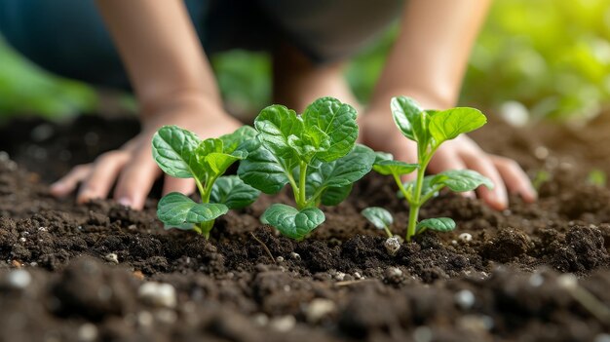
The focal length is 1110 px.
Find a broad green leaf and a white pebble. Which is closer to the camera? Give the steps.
Broad green leaf: pixel (186, 210), depth ≈ 59.9 cm
White pebble: pixel (158, 294), depth ≈ 51.6 cm
Depths: 51.6 < 59.9
Closer to the camera: white pebble
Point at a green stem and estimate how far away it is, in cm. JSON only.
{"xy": [302, 186], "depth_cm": 62.0}
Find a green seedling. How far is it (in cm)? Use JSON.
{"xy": [426, 149], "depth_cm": 62.8}
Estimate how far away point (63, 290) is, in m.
0.501
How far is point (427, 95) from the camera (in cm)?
83.5
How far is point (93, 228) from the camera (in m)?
0.666
